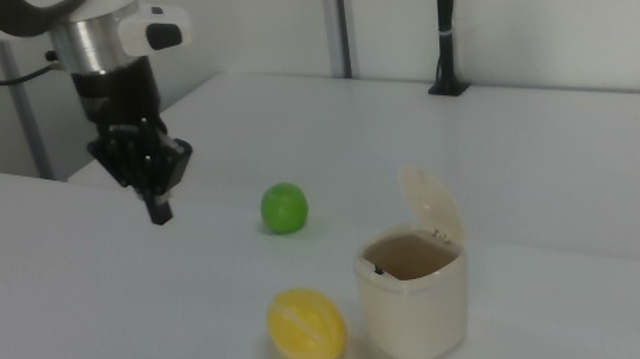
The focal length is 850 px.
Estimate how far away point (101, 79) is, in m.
0.797
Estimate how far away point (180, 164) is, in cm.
85.0
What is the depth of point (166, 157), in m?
0.831
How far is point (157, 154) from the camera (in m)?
0.852
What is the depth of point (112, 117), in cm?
80.8
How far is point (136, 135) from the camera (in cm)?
83.7
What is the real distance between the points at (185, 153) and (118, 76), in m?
0.097
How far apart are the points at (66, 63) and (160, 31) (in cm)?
9.2
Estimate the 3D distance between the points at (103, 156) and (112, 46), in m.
0.146
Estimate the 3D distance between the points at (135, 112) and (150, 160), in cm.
5.7
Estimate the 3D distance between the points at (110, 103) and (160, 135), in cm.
5.9
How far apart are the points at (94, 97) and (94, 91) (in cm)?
0.6
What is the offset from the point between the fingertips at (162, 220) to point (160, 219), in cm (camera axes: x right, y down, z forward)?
0.1, -0.1, -1.2
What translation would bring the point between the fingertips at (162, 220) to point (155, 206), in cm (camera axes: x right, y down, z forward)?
-0.3, -1.4, -2.2
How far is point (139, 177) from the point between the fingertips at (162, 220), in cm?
5.7
